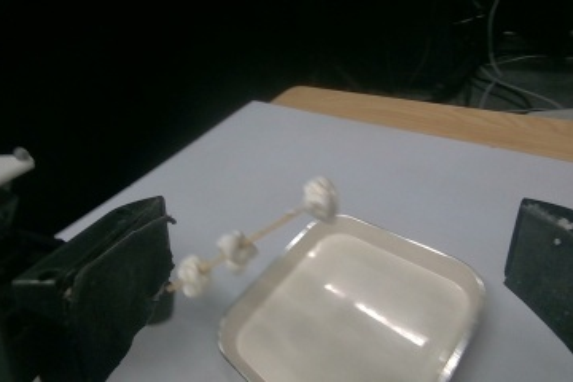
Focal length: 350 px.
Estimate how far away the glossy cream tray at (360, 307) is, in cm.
24.9
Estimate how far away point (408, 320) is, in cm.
23.8
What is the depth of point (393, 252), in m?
0.28
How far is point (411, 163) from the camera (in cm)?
36.4
